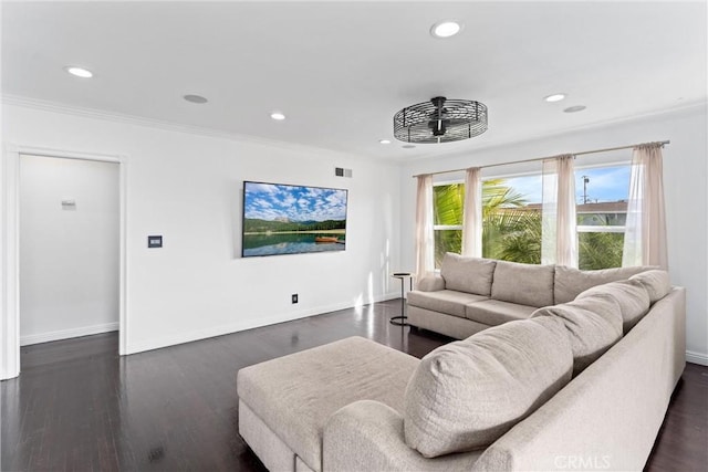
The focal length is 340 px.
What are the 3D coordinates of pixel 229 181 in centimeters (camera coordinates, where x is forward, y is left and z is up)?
(421, 153, 67)

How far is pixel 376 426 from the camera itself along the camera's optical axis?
1.15 meters

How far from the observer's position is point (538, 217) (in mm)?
4469

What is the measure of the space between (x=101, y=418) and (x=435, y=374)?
101 inches

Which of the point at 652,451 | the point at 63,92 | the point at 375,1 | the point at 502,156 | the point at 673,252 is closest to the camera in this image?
the point at 375,1

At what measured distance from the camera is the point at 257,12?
178 cm

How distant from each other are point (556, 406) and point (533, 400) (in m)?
0.10

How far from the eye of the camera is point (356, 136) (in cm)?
429

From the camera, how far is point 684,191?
3363mm

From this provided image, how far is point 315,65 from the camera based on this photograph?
2387 millimetres

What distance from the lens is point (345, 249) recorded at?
542 cm

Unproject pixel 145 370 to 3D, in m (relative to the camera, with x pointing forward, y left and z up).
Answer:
(3.14, 1.91, -1.23)

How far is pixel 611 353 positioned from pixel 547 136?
3603 millimetres

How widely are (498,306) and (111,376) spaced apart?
3810 mm

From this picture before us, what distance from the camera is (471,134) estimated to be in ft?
9.90

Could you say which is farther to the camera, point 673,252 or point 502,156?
point 502,156

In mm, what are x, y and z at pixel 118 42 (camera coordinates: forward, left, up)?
(2072, 1418, 1168)

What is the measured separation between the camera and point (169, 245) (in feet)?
12.5

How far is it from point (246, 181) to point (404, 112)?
7.35ft

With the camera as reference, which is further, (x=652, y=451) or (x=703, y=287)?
(x=703, y=287)

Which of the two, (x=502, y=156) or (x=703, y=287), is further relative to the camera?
(x=502, y=156)

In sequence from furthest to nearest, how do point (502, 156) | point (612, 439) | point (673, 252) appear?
point (502, 156) > point (673, 252) > point (612, 439)

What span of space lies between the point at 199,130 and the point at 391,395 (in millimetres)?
3533
